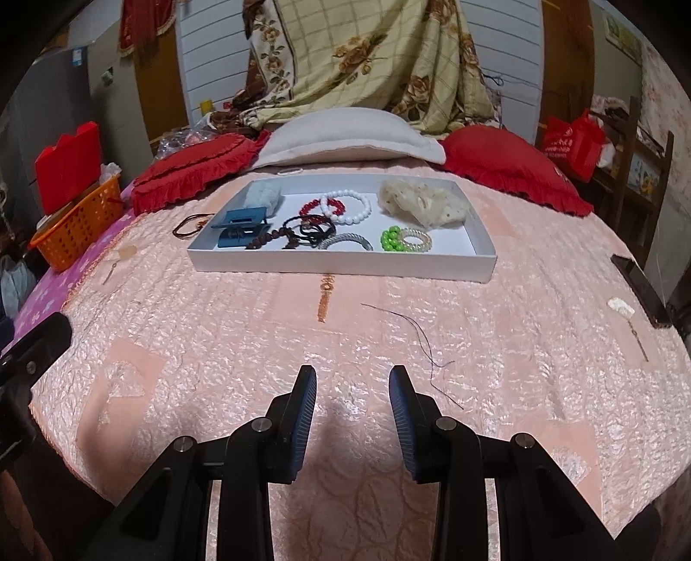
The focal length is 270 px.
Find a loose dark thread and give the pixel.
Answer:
(421, 340)

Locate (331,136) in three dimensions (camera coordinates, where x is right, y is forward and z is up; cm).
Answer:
(-3.4, 45.6, 34.1)

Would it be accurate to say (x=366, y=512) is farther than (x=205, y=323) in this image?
No

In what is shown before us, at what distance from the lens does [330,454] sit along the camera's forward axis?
149mm

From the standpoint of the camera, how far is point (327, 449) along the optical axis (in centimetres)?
15.1

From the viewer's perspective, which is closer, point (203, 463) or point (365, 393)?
point (203, 463)

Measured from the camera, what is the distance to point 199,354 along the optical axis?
20.4 centimetres

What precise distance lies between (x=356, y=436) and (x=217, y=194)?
46.3 cm

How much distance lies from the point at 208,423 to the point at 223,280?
16.2 centimetres

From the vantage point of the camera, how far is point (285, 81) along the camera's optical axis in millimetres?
793

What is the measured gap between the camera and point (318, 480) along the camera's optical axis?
0.449ft

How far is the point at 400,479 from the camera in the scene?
135 millimetres

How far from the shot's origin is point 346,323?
0.726 ft

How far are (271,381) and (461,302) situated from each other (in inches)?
6.99

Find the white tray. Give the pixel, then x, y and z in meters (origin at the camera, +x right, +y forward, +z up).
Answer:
(341, 263), at (-0.006, 0.255, 0.042)

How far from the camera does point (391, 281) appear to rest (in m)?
0.26

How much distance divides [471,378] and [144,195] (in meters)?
0.70

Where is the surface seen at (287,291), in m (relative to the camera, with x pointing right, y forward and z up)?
(-0.058, 0.252, 0.015)

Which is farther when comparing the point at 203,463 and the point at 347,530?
the point at 347,530

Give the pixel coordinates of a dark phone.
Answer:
(643,289)
